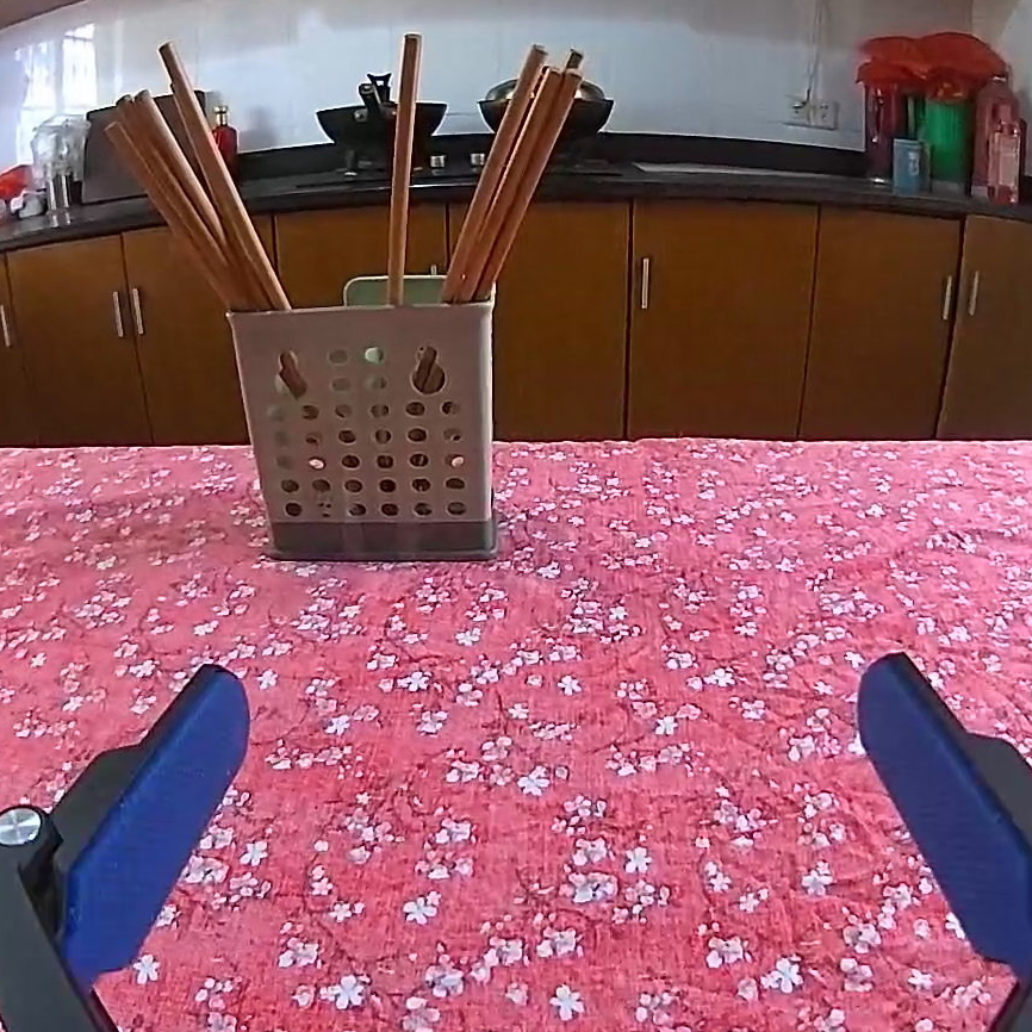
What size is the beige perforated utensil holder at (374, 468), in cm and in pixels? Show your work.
Actual size ≈ 15.7 cm
Edges: (359, 281), (365, 559)
Size in pixels = √((365 - 359)² + (559 - 281)²) = 278 px
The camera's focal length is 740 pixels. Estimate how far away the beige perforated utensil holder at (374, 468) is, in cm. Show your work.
Depth = focal length · actual size / size in pixels = 740 · 15.7 / 278 = 41.8 cm
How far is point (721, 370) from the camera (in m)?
1.630
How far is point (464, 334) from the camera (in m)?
0.349
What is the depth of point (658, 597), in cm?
36.9
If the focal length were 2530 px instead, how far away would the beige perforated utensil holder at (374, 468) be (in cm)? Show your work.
Depth = focal length · actual size / size in pixels = 2530 · 15.7 / 278 = 142.9 cm
